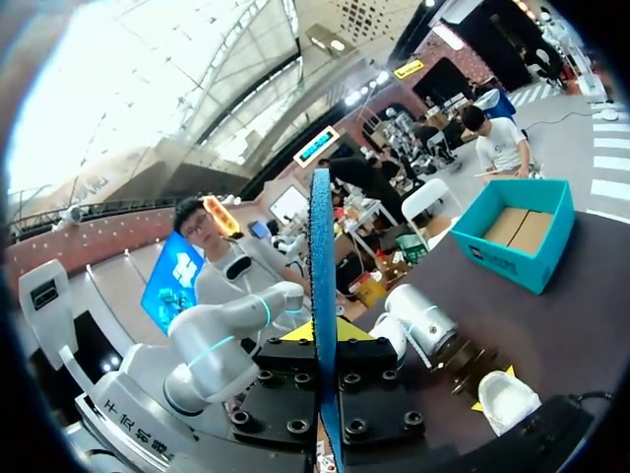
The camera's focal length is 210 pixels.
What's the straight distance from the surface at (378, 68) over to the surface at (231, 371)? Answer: About 24.1 ft
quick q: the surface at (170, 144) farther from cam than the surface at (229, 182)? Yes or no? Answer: No
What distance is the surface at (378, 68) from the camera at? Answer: About 15.2 ft
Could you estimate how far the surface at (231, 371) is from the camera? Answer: About 0.9 ft
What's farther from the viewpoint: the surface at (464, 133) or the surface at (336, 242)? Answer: The surface at (464, 133)
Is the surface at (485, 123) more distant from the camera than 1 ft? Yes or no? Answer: Yes
